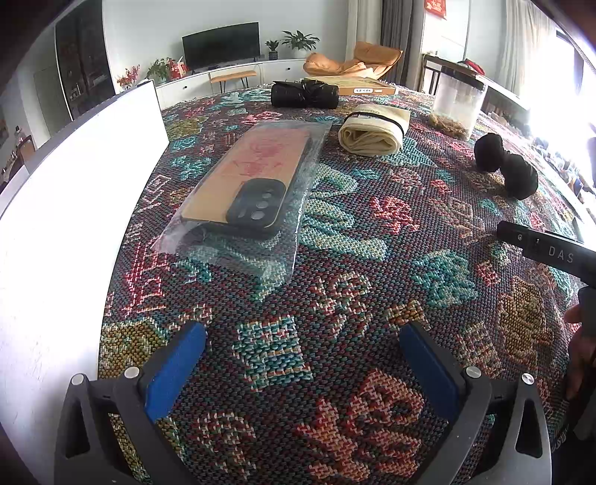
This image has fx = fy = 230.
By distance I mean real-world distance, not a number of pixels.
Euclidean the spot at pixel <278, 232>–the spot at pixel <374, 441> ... 0.132 m
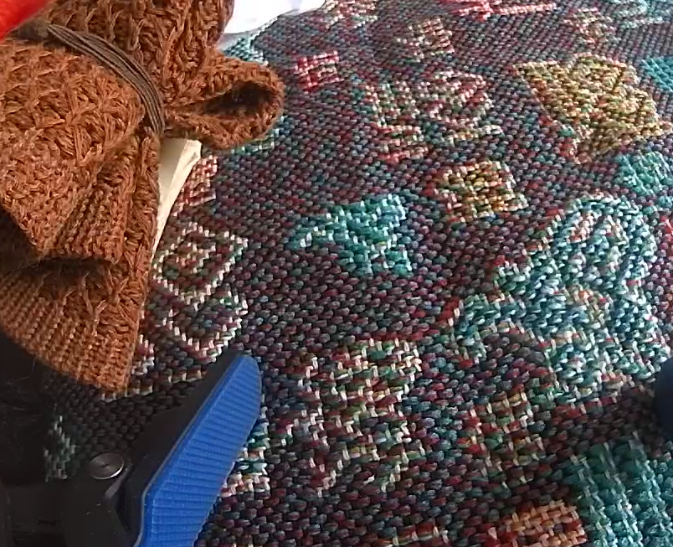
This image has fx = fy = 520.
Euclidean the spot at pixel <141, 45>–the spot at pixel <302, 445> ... 0.096 m
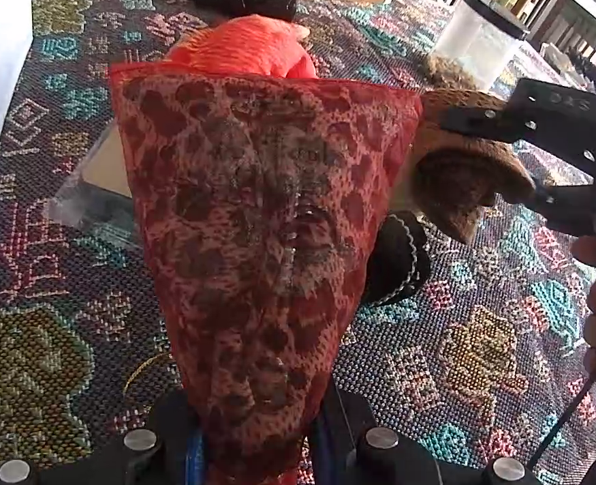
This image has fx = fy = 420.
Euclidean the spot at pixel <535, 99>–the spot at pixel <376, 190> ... 0.151 m
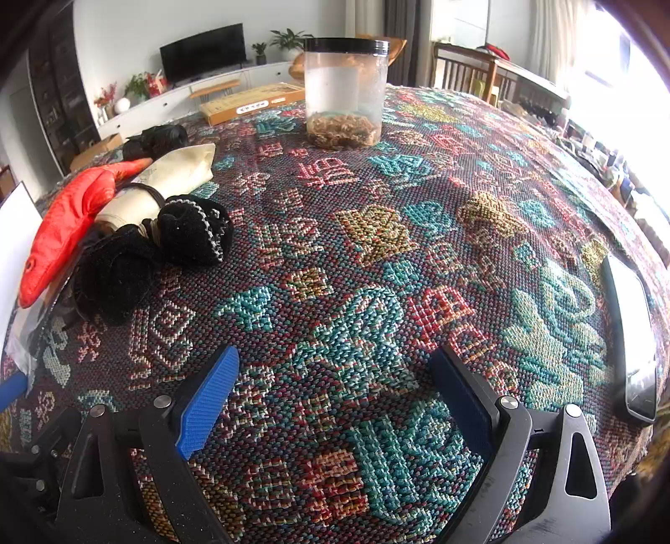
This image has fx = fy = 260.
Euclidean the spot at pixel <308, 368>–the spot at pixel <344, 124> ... 0.224 m
